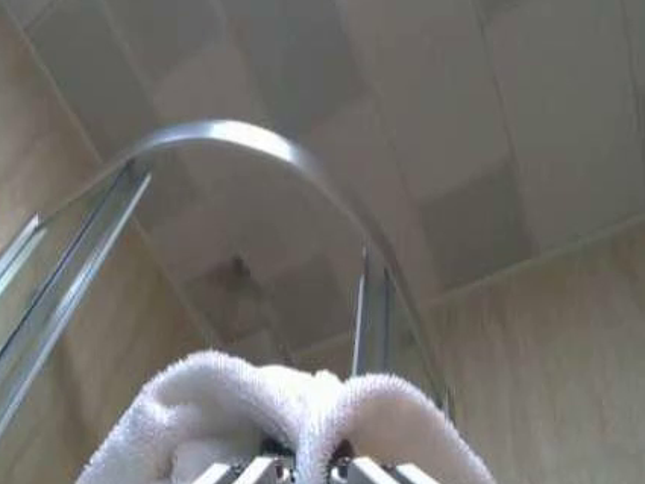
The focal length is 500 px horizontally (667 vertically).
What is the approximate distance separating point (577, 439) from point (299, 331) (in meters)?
0.884

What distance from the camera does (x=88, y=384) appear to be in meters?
1.307

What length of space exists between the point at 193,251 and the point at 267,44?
1.916 ft

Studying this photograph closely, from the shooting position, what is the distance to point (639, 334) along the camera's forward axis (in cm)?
125.8

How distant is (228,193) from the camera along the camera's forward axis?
1547 millimetres

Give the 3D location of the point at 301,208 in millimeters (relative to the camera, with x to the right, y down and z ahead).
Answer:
(-70, -77, 1544)

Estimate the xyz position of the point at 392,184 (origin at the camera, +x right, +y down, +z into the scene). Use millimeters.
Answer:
(201, -126, 1504)

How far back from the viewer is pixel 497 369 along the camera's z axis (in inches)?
54.51

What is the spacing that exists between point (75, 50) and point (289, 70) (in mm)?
636

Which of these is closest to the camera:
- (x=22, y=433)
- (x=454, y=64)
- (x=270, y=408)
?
(x=270, y=408)

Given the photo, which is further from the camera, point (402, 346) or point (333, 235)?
point (333, 235)

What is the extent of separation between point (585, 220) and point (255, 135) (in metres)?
0.987

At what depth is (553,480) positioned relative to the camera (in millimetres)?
1123

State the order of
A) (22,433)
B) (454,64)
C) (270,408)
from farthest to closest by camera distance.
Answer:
(454,64)
(22,433)
(270,408)

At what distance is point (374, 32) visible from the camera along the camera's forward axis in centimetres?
132.9

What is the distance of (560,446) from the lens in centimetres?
116.8

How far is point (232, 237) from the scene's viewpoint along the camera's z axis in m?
1.612

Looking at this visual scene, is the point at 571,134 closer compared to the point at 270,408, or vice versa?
the point at 270,408

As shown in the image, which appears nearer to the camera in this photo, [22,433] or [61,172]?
[22,433]

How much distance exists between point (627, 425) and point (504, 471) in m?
0.266

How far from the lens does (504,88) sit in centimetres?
136.3

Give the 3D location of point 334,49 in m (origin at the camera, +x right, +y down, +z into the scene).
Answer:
(0.028, -0.382, 1.355)

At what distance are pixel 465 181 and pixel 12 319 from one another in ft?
4.036
